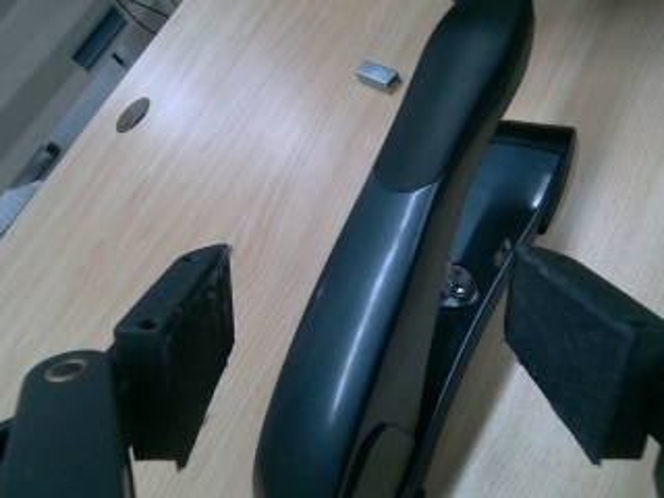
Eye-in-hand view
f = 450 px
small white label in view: no
the stapler at (403, 208)–the point at (424, 117) distance: 1.3 inches
